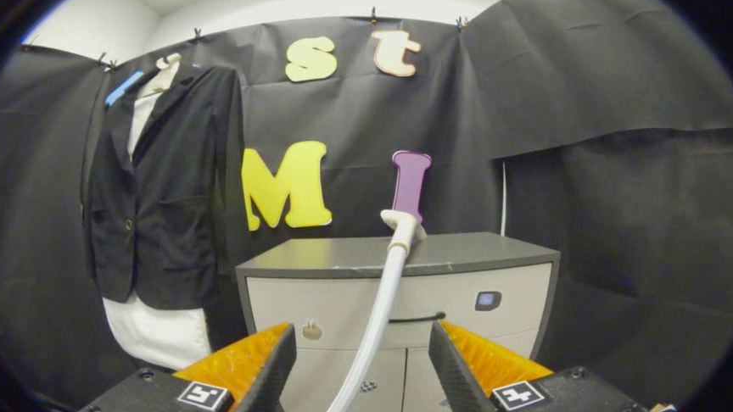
Depth to the spot at pixel column 221, row 375, please.
76 mm.
i need the depth for the spot at pixel column 316, row 364
380 mm.
If you measured from the camera, would the spot at pixel column 228, row 142 or the spot at pixel column 374, row 80 be closer?
The spot at pixel column 228, row 142.
How far from the camera would you say the spot at pixel column 563, row 349 is?
556 mm.
Please give distance of the spot at pixel column 228, row 142 from the spot at pixel column 444, row 71.
870 mm.
The spot at pixel column 316, row 364 is how far from the spot at pixel column 221, row 375?
381 mm.
What's the distance to the spot at pixel column 444, row 71 from the camera position?
934 mm.
